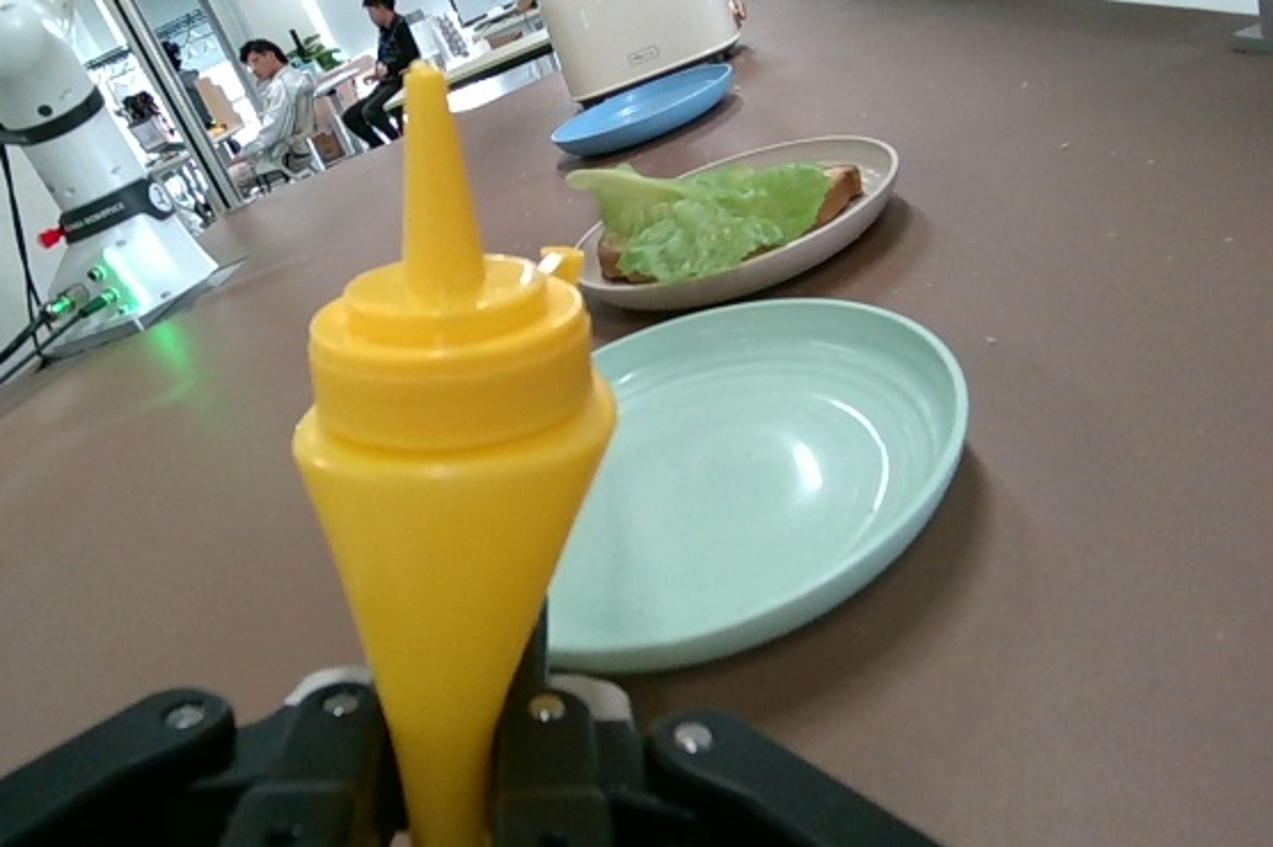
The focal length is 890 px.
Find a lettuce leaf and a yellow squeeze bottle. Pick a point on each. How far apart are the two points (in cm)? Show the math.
Lettuce leaf: at (694, 225), depth ≈ 46.8 cm
Yellow squeeze bottle: at (452, 440), depth ≈ 10.8 cm
Offset in the image plane ≈ 11.1 cm
Depth offset = 46.8 - 10.8 = 36.0 cm
Straight-line distance = sqrt(offset in the image plane^2 + depth offset^2) = sqrt(11.1^2 + 36.0^2) = 37.7 cm
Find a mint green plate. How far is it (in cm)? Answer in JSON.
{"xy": [786, 447], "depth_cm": 32.2}
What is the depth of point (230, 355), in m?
0.764
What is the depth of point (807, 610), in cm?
22.9
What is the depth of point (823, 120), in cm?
70.5
